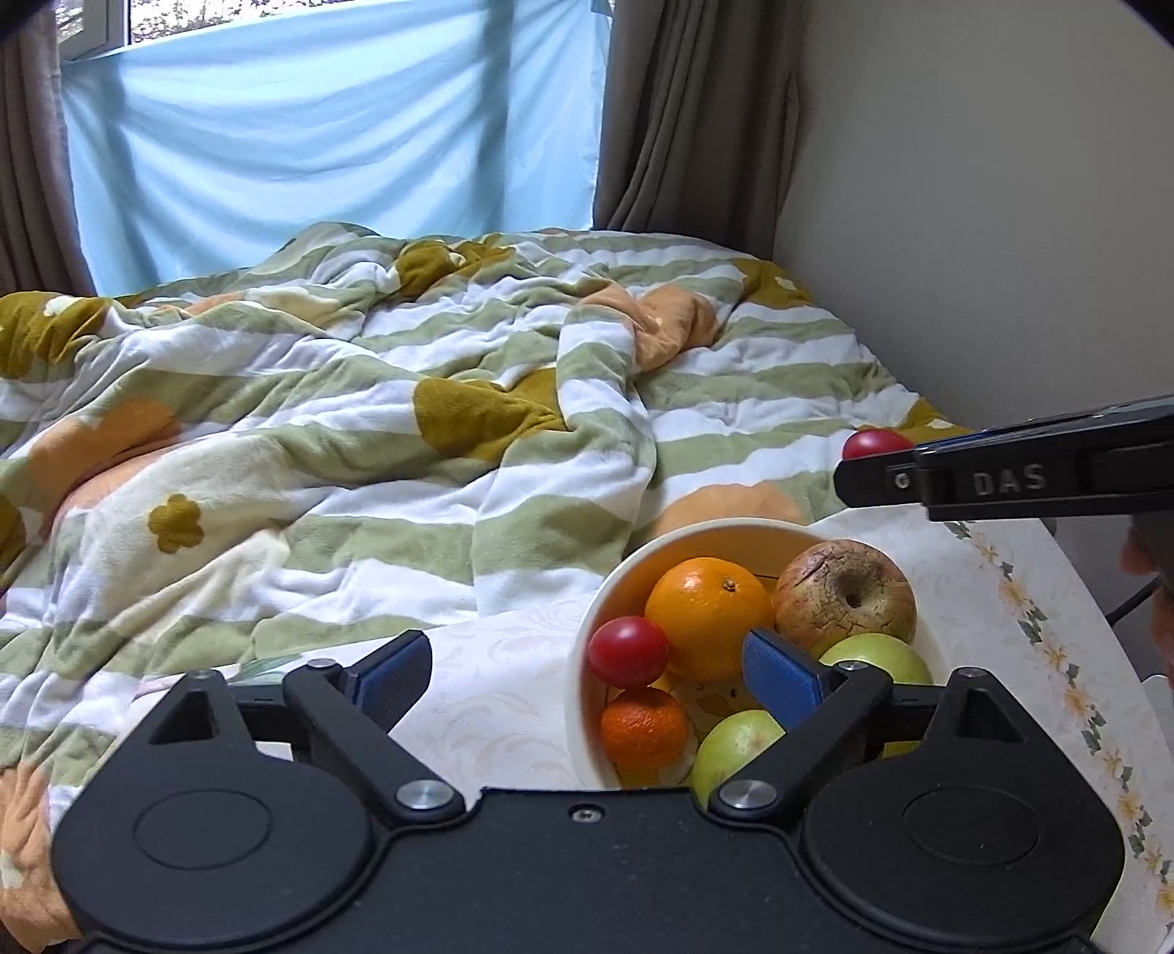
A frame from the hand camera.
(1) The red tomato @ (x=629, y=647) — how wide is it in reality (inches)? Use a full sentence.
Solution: The span of the red tomato @ (x=629, y=647) from edge to edge is 1.3 inches.
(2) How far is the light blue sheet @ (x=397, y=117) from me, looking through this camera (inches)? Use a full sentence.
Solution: In camera coordinates, the light blue sheet has a depth of 37.2 inches.
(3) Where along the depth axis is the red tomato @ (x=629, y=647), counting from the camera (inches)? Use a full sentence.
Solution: The distance from the camera to the red tomato @ (x=629, y=647) is 8.4 inches.
